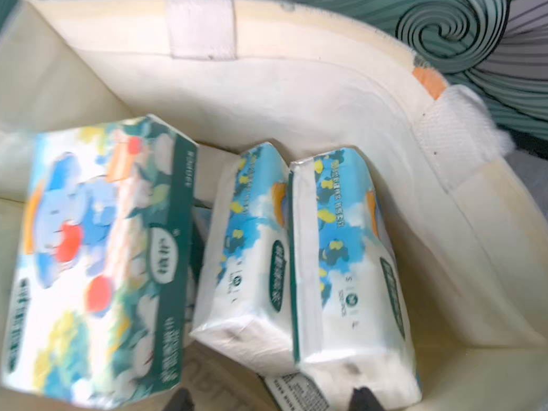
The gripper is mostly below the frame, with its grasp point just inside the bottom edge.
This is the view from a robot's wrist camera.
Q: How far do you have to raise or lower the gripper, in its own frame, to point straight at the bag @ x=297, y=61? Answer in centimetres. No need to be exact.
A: The TCP, moving up or down in gripper coordinates to center on the bag @ x=297, y=61, needs to go 7 cm up.
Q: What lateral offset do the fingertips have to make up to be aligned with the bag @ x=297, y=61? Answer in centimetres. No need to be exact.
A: Close to 2 cm right.
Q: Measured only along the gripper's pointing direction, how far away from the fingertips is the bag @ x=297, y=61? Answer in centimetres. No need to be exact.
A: About 16 cm, forward only.
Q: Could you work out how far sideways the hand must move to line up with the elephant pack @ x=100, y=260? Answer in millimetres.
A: Roughly 86 mm left for the elephant pack @ x=100, y=260.
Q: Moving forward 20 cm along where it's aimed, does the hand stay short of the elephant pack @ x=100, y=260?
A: no
